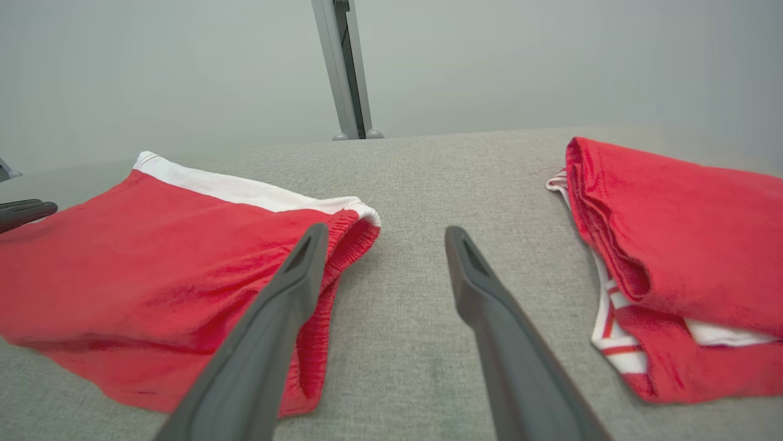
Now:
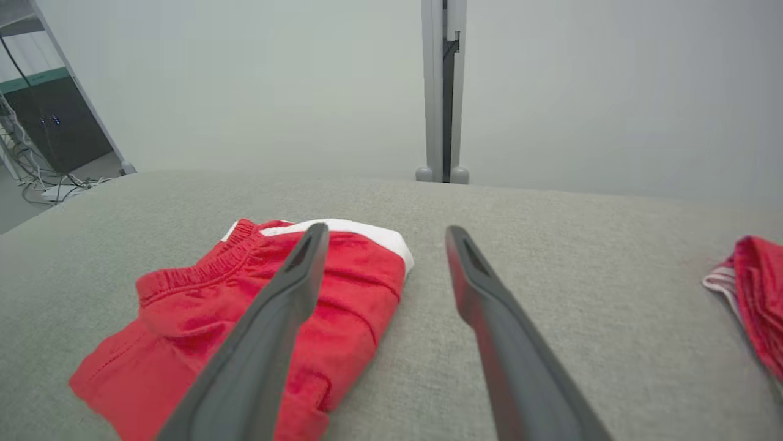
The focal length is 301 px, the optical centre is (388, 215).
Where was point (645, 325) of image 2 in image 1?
[489, 226]
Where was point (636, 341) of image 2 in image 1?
[479, 239]
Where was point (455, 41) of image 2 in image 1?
[344, 2]
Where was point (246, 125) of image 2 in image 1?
[140, 111]
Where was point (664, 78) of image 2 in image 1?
[540, 21]
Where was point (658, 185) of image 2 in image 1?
[550, 124]
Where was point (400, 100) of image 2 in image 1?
[301, 66]
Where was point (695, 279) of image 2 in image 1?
[540, 185]
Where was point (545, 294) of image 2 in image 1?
[408, 215]
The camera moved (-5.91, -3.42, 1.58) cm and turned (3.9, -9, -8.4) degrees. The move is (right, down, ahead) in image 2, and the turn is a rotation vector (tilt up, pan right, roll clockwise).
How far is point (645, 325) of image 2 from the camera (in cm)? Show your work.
In image 1: (489, 226)
Lens distortion: too large to triangulate
Estimated depth ≈ 17.9 cm
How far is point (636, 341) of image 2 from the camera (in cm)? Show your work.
In image 1: (479, 239)
Lens distortion: too large to triangulate
Estimated depth ≈ 17.2 cm
